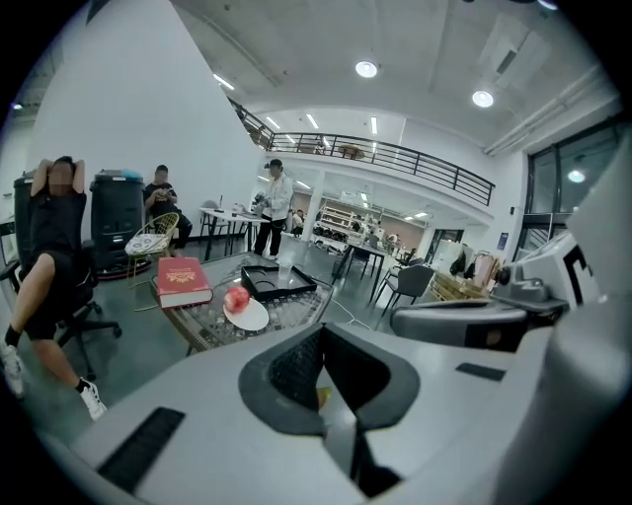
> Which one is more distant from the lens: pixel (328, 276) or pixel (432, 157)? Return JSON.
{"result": "pixel (432, 157)"}
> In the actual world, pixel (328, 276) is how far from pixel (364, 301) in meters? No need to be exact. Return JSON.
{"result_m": 0.8}
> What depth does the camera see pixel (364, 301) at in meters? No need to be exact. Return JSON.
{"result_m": 2.1}
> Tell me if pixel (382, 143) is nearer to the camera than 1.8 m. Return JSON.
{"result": false}
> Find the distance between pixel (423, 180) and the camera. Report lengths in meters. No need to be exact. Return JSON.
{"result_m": 3.3}
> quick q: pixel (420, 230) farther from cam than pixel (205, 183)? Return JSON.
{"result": true}
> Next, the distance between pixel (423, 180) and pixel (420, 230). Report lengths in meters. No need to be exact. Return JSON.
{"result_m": 3.4}
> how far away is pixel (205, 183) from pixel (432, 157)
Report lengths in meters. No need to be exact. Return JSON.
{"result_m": 5.7}
